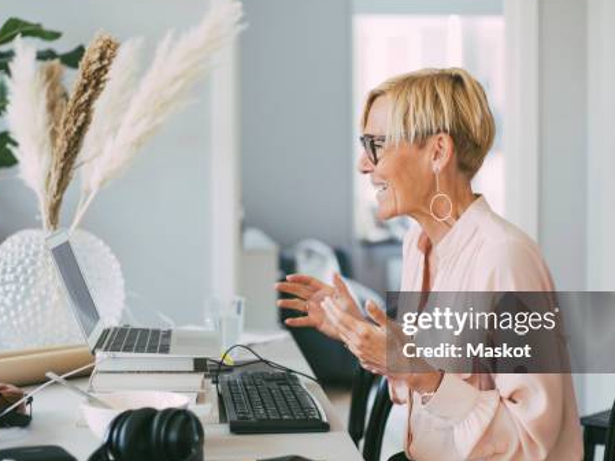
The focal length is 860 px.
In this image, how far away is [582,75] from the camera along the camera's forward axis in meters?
3.06

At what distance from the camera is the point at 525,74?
302 cm

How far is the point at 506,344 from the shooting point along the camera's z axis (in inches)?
55.5

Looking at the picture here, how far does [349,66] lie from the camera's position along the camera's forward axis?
6140 millimetres

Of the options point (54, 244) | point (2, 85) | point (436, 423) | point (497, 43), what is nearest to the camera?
point (436, 423)

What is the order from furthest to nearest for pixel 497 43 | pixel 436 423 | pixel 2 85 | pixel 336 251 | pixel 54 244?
pixel 497 43, pixel 336 251, pixel 2 85, pixel 54 244, pixel 436 423

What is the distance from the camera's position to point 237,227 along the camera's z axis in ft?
9.38

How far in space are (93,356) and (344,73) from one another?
15.1 feet

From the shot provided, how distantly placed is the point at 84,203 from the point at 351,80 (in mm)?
3690

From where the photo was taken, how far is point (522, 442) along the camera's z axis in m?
1.30

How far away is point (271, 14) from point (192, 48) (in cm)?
384

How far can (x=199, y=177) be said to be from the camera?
277cm

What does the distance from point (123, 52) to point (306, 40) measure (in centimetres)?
380

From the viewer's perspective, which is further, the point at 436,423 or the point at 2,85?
the point at 2,85

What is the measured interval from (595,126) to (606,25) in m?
0.35

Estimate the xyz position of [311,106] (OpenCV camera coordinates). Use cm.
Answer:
(3, -89, 613)

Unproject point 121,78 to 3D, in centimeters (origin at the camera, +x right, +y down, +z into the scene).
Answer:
(-53, -43, 245)

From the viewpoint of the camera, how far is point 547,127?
10.0ft

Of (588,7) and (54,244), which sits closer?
(54,244)

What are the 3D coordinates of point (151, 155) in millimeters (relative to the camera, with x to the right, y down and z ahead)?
(-500, -241, 2755)

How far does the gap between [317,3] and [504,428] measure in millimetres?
5225

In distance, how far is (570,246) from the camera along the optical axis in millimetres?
3103

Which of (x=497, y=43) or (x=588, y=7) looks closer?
(x=588, y=7)
